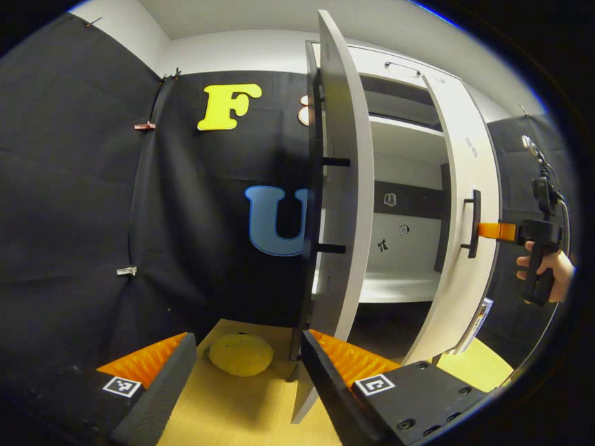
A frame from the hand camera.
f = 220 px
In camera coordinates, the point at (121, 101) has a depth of 54.2 cm.
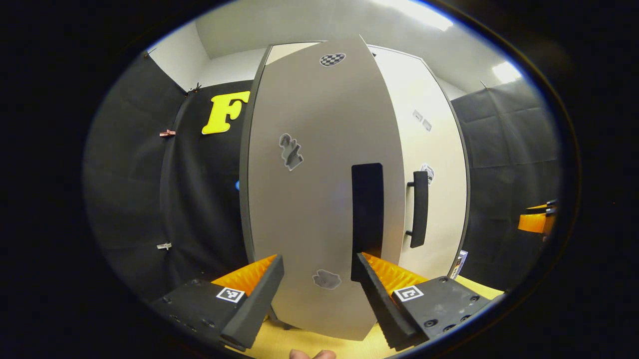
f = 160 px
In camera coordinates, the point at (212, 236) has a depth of 66.3 cm.
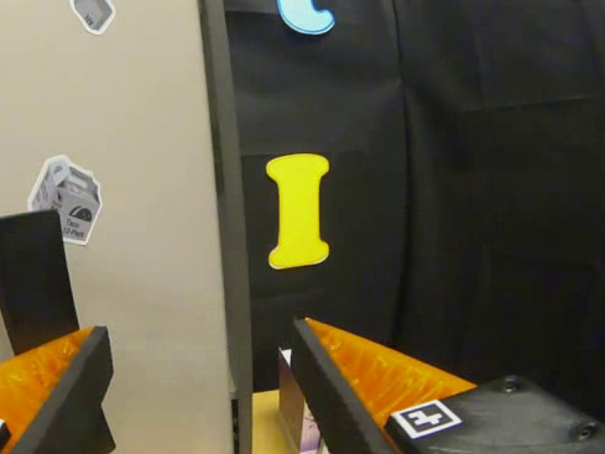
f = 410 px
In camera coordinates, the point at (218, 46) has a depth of 28.6 cm.
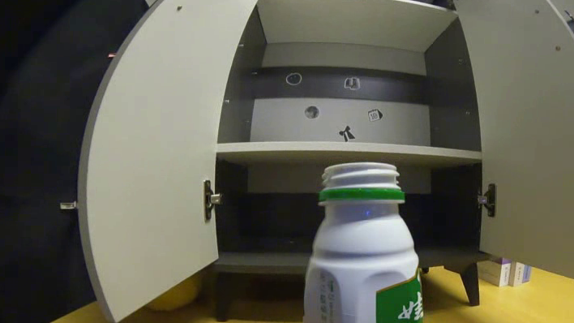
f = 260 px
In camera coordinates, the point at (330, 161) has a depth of 48.8 cm.
